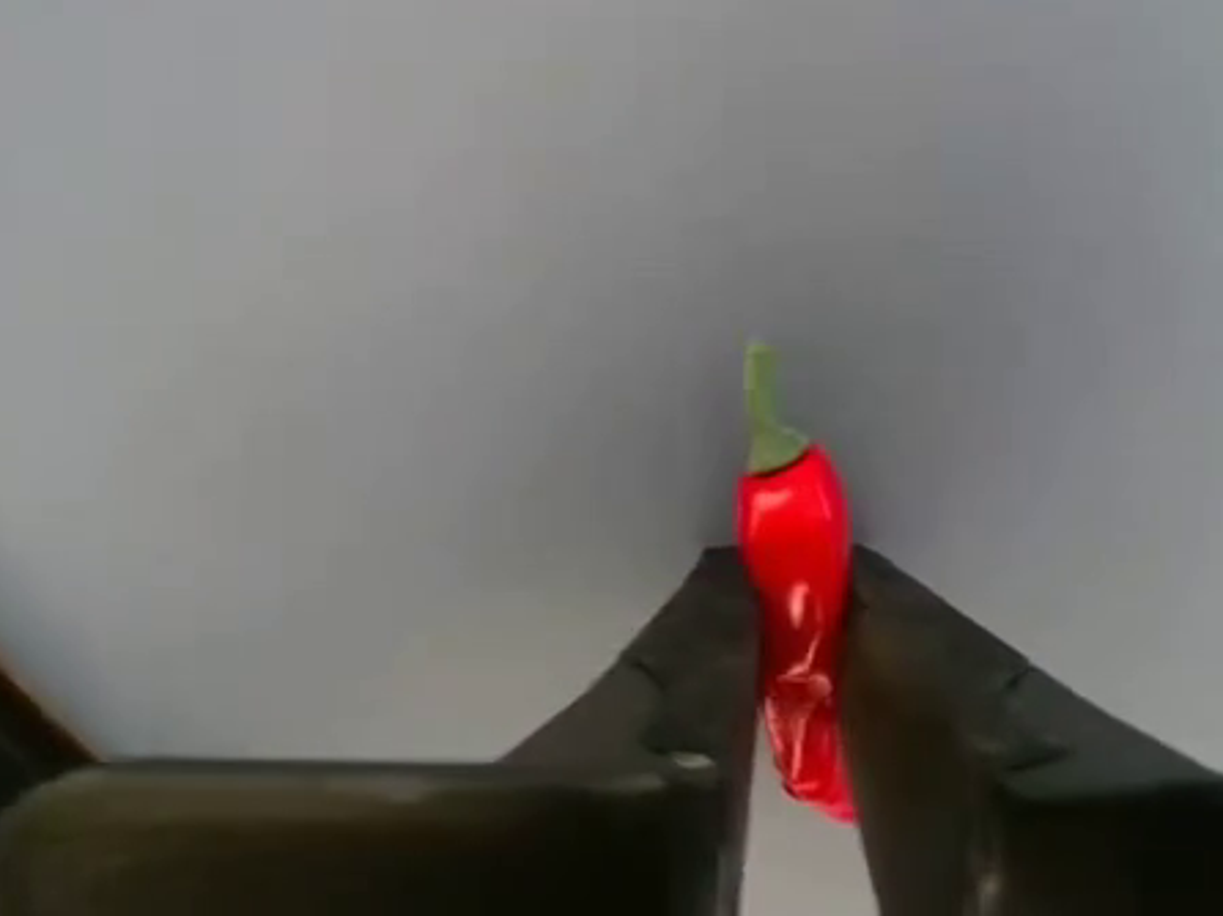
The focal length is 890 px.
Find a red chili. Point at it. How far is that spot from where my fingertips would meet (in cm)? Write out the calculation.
Where the fingertips would meet: at (768, 585), depth ≈ 11.0 cm
Red chili: at (793, 582), depth ≈ 9.5 cm
Forward = object depth − fingertip depth = 9.5 − 11.0 = -1.5 cm
Right of the fingertips ≈ 0.1 cm
Down from the fingertips ≈ -0.3 cm
Straight-line distance = √(forward² + right² + down²) = √((-1.5)² + 0.1² + (-0.3)²) = 1.5 cm
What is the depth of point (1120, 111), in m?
0.092
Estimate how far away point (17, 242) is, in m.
0.107
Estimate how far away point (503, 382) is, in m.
0.109
